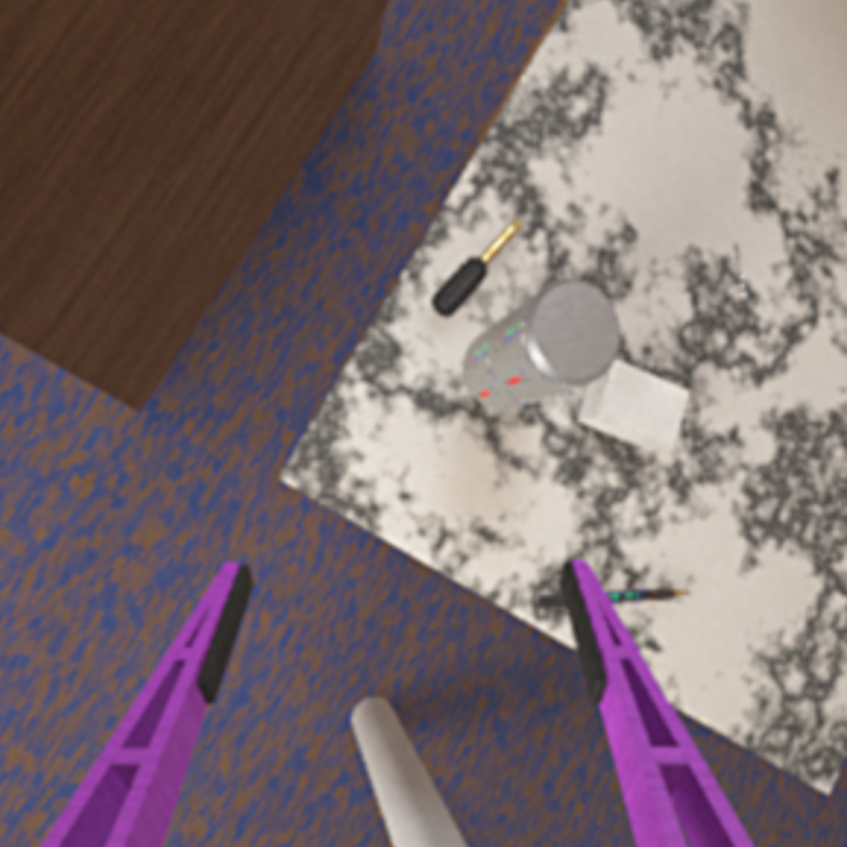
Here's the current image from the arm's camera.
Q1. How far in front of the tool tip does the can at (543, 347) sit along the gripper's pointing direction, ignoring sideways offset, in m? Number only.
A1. 0.224

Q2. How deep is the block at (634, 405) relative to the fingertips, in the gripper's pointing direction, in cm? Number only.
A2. 31.0

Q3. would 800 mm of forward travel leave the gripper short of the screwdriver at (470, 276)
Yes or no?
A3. No

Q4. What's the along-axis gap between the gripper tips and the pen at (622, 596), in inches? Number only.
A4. 9.2

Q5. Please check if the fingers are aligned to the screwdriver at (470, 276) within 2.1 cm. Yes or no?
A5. No

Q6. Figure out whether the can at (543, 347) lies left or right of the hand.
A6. right

